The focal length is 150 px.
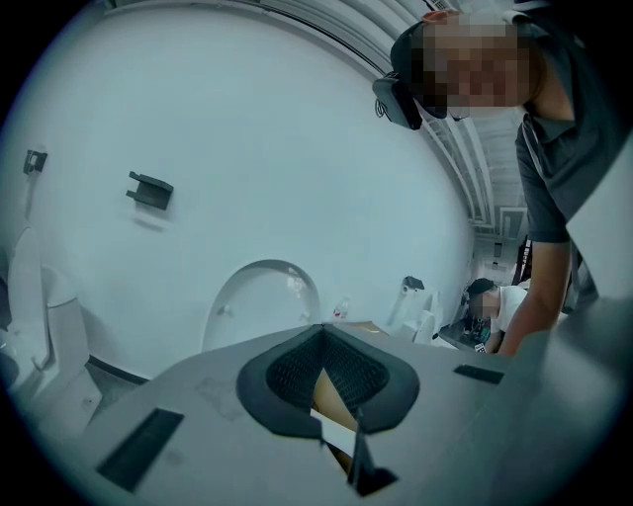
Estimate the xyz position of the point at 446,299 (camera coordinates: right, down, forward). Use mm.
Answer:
(2091, 799, 1942)

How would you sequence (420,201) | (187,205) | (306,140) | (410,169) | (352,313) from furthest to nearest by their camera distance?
(420,201) > (410,169) > (352,313) > (306,140) > (187,205)

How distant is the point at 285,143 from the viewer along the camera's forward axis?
59.4 centimetres

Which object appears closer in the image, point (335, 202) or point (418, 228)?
point (335, 202)

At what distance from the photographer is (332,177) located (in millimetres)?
730

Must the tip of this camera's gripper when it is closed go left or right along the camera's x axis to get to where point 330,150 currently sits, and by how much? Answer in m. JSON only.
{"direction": "right", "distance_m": 0.056}

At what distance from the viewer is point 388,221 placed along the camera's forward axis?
0.97 m

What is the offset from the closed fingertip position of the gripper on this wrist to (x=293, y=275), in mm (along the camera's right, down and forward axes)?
(-88, 22, 352)

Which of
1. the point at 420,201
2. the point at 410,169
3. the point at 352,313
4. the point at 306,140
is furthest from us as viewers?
the point at 420,201

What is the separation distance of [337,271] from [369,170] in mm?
654

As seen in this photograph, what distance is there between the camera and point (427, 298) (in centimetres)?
142.3

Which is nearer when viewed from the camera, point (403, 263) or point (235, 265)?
point (235, 265)

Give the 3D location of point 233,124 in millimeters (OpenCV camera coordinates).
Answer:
(-364, -548, 474)

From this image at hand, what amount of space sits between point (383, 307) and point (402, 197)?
869 mm

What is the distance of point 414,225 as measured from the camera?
1.15 metres

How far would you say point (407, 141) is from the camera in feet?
3.36

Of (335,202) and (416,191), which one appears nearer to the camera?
(335,202)

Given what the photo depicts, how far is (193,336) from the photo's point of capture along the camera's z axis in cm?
50.7

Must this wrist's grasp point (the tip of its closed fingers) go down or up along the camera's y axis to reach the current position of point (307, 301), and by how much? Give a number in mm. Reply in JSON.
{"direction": "down", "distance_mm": 119}

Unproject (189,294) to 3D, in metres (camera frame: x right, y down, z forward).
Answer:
(-0.536, 0.178, 0.493)

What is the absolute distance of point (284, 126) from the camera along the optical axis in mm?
575

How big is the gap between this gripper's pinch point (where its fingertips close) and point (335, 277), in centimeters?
71.4

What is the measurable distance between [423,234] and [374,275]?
2.503 ft

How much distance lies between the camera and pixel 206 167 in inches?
18.22

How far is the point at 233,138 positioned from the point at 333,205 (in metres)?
0.56

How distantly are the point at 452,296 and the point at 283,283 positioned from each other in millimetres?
3180

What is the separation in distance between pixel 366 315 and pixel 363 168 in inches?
38.40
